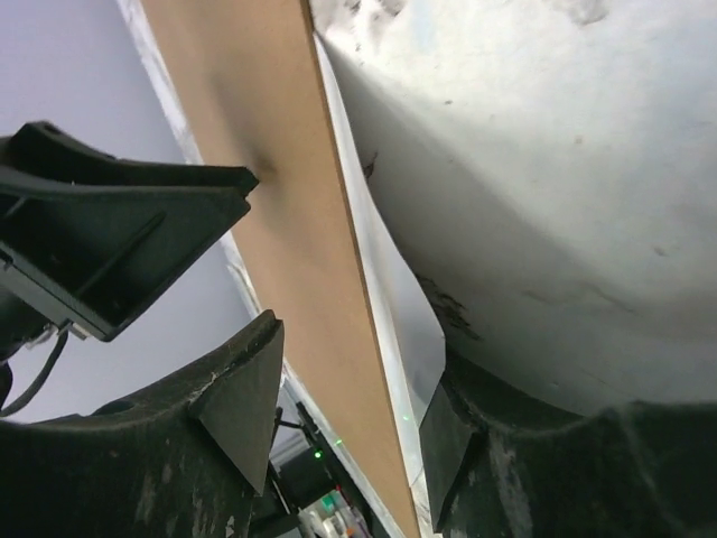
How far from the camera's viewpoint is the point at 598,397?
8.8cm

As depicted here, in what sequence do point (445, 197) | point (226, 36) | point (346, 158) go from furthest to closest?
1. point (226, 36)
2. point (346, 158)
3. point (445, 197)

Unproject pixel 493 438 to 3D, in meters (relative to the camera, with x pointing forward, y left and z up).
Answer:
(0.055, -0.017, -0.021)

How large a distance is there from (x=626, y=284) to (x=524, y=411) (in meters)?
0.026

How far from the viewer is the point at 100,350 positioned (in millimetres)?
682

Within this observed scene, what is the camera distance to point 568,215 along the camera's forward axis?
7.5cm

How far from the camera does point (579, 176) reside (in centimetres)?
6.9

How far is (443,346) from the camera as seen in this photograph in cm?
11.3

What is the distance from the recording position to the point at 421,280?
13.4 cm

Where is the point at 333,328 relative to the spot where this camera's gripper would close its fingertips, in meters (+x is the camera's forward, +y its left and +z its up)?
(0.101, 0.011, -0.013)

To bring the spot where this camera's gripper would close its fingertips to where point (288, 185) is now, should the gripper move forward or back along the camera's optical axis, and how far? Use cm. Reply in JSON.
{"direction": "forward", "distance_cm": 5.7}

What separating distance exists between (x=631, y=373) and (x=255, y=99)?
0.178m

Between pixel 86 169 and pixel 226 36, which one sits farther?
pixel 86 169

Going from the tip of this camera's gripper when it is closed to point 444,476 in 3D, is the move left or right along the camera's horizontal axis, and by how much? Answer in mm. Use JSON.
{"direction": "right", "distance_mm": 22}

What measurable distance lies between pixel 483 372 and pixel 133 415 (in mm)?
69

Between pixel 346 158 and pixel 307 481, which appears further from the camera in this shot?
pixel 307 481

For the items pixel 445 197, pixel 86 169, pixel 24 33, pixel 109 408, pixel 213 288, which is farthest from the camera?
pixel 213 288

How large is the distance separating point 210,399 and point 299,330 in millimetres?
273

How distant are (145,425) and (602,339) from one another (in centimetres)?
7.8

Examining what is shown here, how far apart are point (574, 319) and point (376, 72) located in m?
0.072

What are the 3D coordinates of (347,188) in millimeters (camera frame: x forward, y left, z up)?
(151, 5, 29)

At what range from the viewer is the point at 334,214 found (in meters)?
0.169

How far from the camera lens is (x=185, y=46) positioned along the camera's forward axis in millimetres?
278

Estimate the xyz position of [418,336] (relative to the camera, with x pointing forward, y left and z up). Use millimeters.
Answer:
(131, -17, -19)

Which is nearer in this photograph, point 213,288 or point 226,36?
point 226,36

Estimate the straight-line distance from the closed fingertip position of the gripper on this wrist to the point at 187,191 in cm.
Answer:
9.8

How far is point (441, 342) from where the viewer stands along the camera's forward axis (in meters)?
0.116
